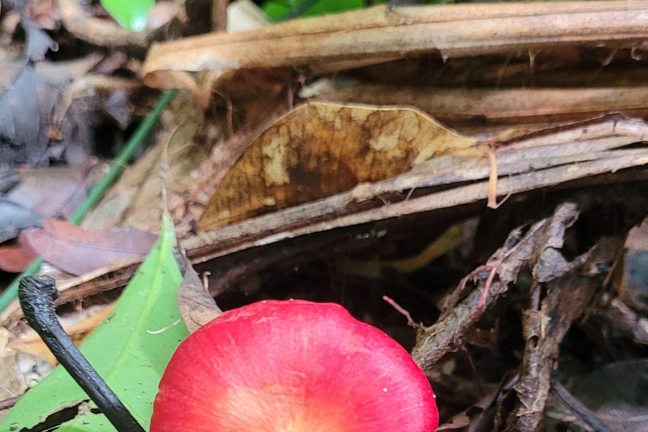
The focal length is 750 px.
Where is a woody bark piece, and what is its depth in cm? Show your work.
Pixel: (491, 285)
Edge pixels: (415, 359), (574, 204)
Apparent size = √((574 − 415)² + (359 − 204)²) = 222 px
True size ≈ 4.8 cm
Distance = focal length × true size ÷ apparent size = 750 × 4.8 ÷ 222 = 16.2 cm
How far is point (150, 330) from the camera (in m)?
0.16
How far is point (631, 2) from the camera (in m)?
0.17
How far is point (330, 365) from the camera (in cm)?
13.3
